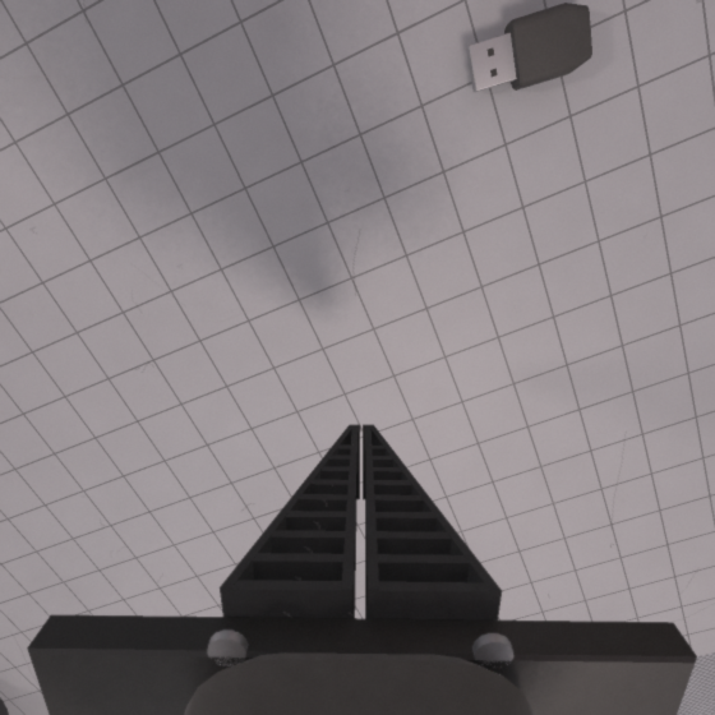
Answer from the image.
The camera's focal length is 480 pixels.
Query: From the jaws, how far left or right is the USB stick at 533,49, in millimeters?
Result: Something like 48 millimeters right.
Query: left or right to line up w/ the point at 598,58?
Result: Going by the photo, right.
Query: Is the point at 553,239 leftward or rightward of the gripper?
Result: I'm going with right.
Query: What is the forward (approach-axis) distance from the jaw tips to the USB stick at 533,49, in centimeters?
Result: Estimated 4.0 centimeters.
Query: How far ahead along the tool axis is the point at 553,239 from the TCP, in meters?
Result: Still 0.052 meters.
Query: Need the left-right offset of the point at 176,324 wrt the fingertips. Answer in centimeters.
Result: About 6.9 centimeters left, I think.
